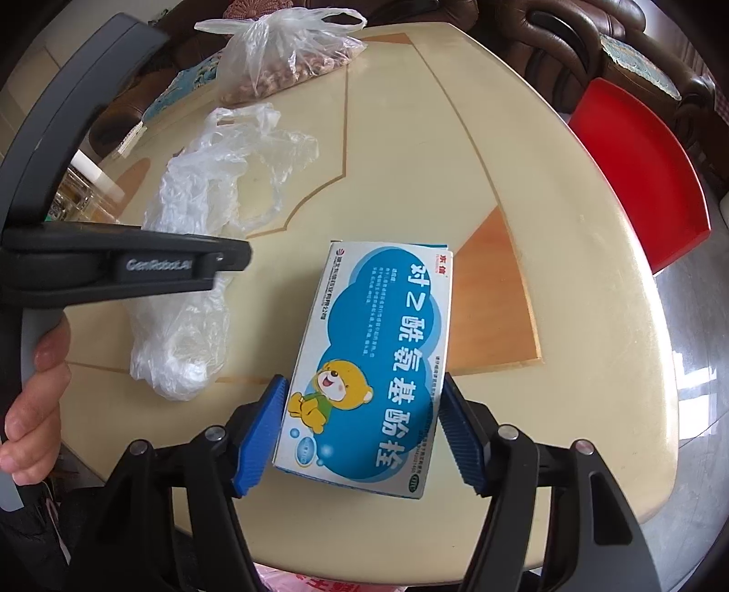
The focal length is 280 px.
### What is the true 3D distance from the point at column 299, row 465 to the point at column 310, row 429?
about 0.6 inches

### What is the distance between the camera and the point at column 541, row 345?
about 4.7 inches

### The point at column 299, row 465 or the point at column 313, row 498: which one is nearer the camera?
the point at column 299, row 465

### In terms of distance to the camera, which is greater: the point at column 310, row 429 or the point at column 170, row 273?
the point at column 310, row 429

